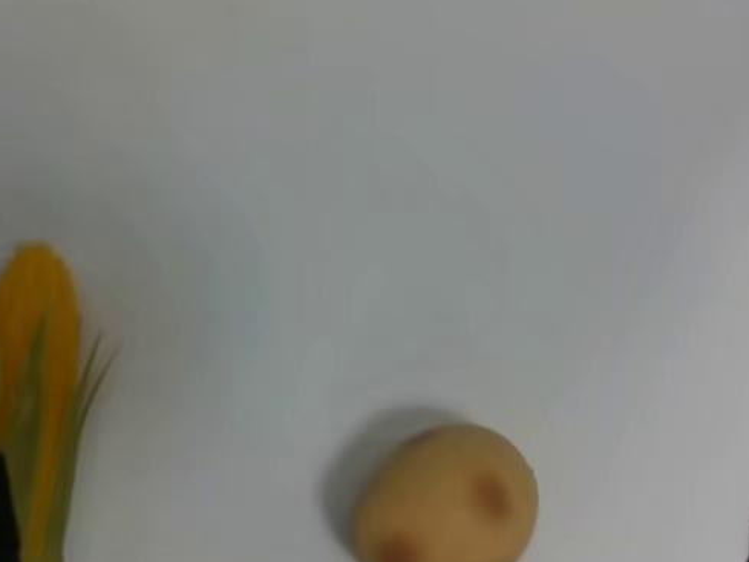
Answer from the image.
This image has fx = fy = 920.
Which way, and how far, should the hand shift sideways to be centered on the potato? Reply in plain English. The off-center distance of the potato from the gripper centerline is 2.7 centimetres to the right.
Determine the axial distance between the fingertips and the potato. Reply in plain English. Along where the gripper points, the separation between its tips and the potato is 18.8 centimetres.
